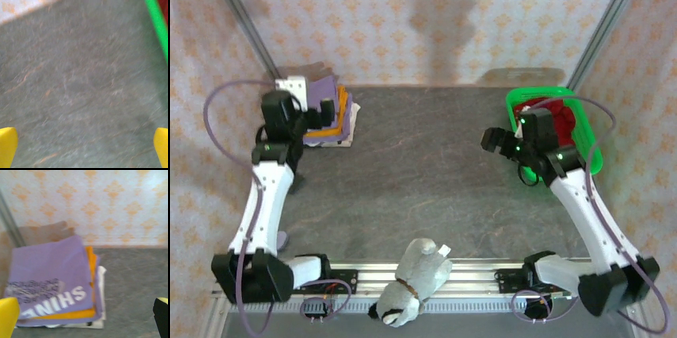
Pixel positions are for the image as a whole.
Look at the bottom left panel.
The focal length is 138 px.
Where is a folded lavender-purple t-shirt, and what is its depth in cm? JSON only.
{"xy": [49, 271], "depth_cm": 35.8}
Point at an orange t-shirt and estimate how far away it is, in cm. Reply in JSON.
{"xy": [91, 261], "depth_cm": 38.7}
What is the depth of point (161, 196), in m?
0.417
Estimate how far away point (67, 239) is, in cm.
42.1
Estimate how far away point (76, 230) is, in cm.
52.4
